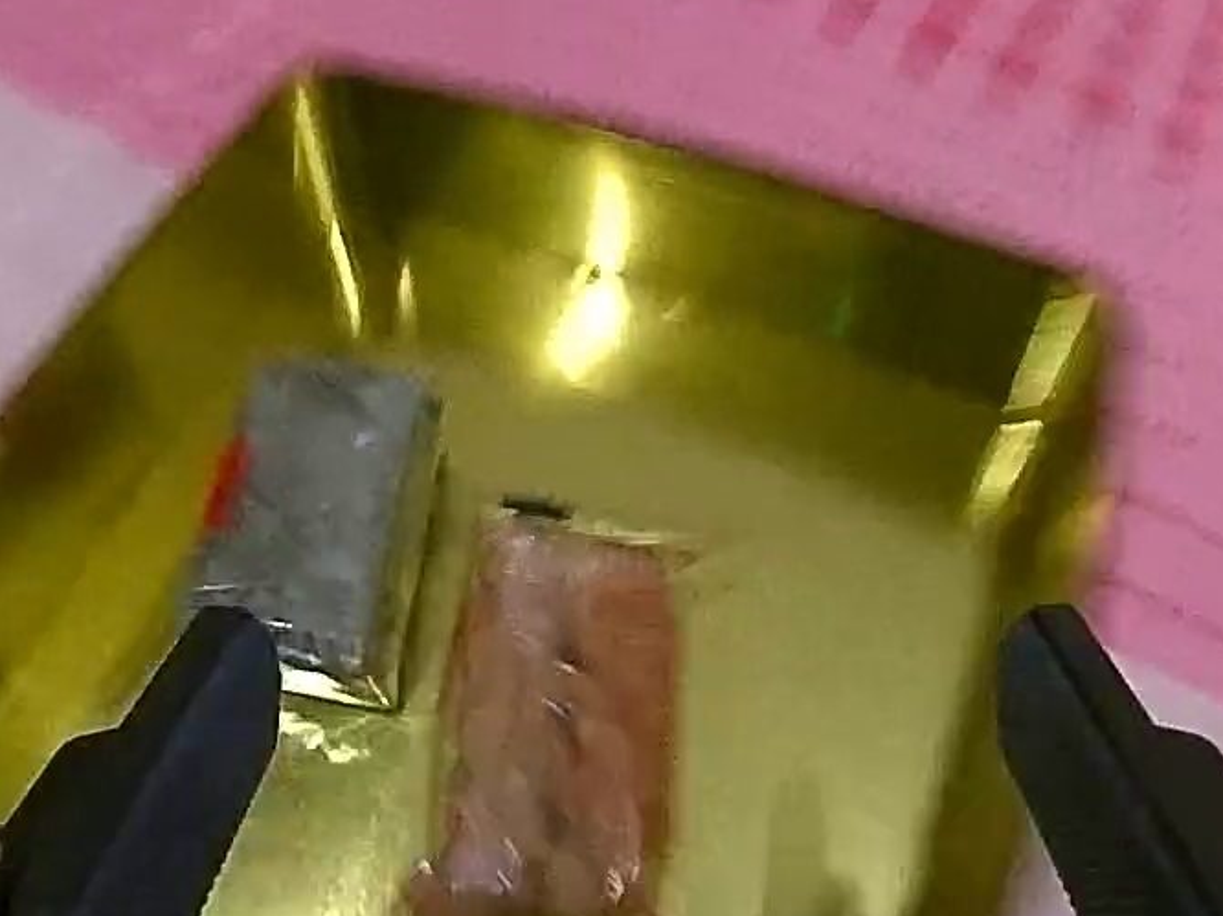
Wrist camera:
direction to move the tin at (700, 213) to reach the silver packet, left or right: left
Since the biscuit pack won't move, the silver packet must go to the right in the image to meet it.
